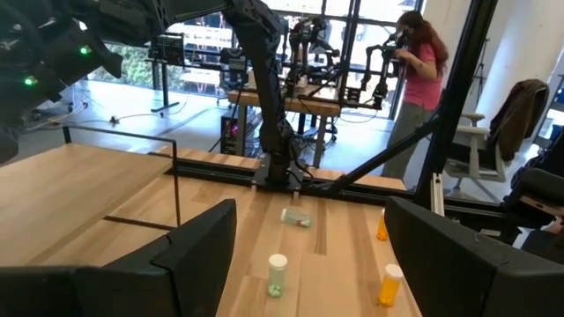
**Question:** Should the arm shift up or down, in the image from its camera, to be aimed at the white cap at pixel (277, 260)?
1: down
2: up
**Answer:** 1

**Question:** To get my fingers lined up with the white cap at pixel (277, 260), which way and how far do I move sideways?
1: left: 2.2 centimeters
2: right: 2.2 centimeters
**Answer:** 1

**Question:** Please estimate how far the white cap at pixel (277, 260) lies ahead of the gripper tips along its pointing axis.
1: 24.0 centimeters
2: 40.6 centimeters
**Answer:** 1

